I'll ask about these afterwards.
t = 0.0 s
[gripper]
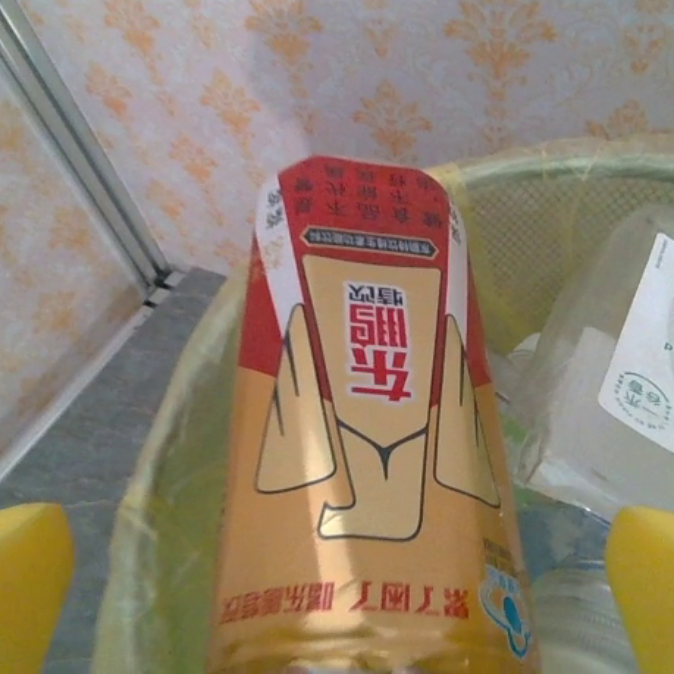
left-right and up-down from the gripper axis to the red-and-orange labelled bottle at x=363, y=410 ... Right: 0.005 meters and up: 0.003 meters.
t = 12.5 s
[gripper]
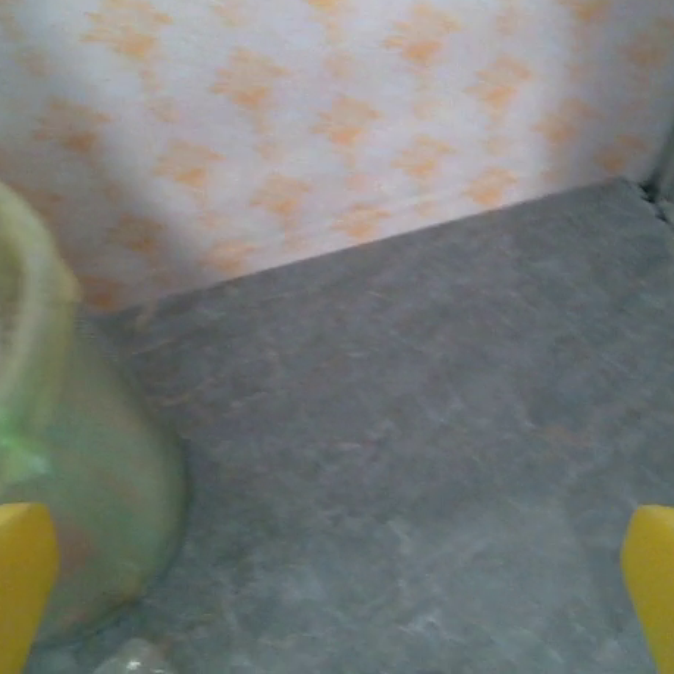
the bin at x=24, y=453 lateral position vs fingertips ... Left: 0.146 meters.
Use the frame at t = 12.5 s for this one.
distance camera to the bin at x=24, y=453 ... 0.264 meters.
